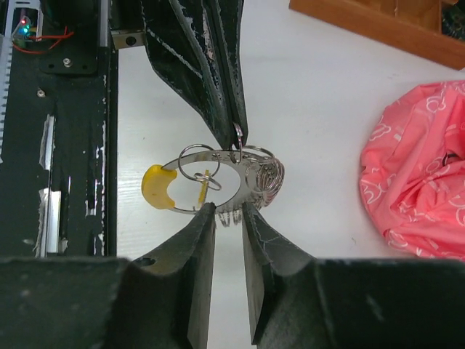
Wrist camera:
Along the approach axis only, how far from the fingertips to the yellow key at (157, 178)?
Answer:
2.4 cm
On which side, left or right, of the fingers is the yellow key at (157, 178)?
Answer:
left
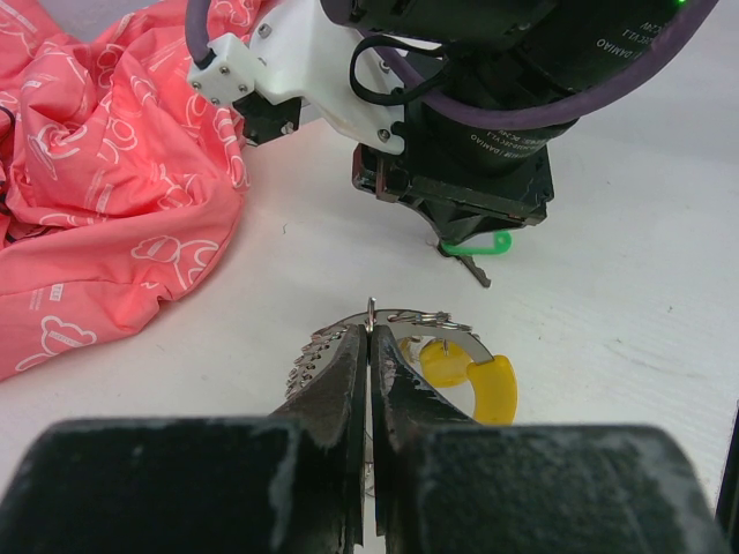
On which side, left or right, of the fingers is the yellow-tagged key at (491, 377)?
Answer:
right
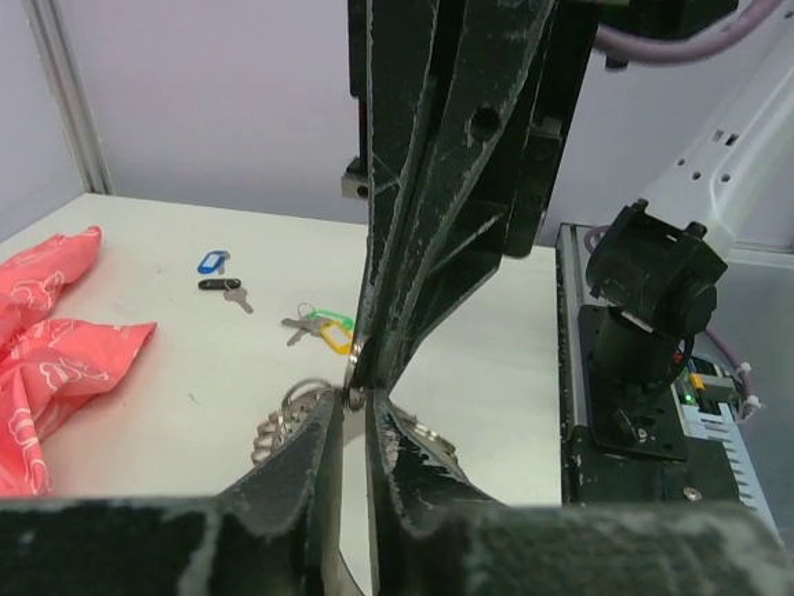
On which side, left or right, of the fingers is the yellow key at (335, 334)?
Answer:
left
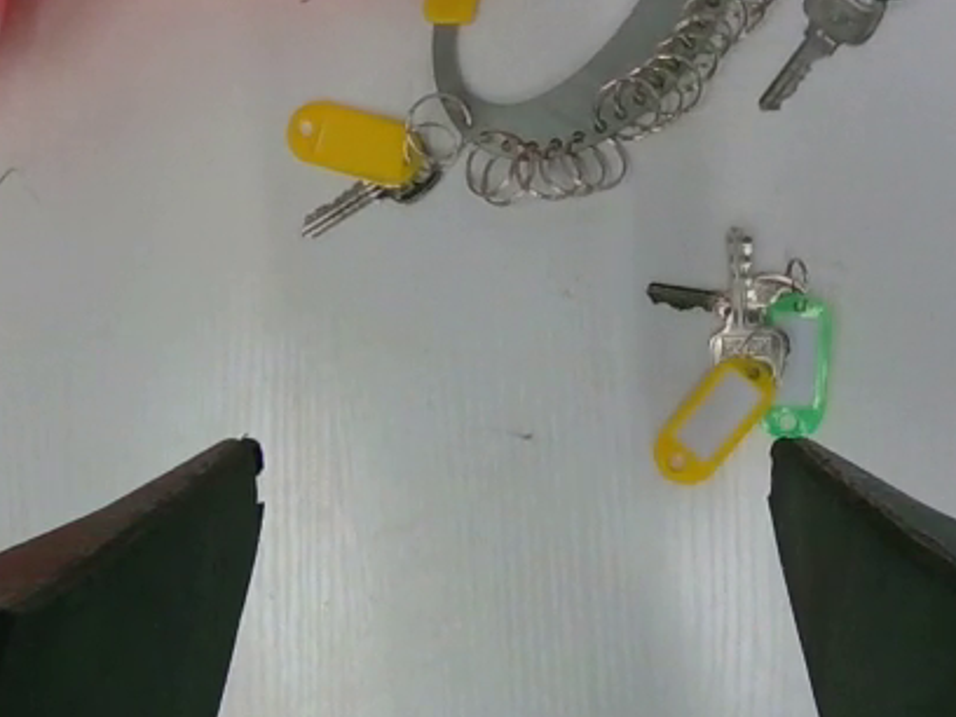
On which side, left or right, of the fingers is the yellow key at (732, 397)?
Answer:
right
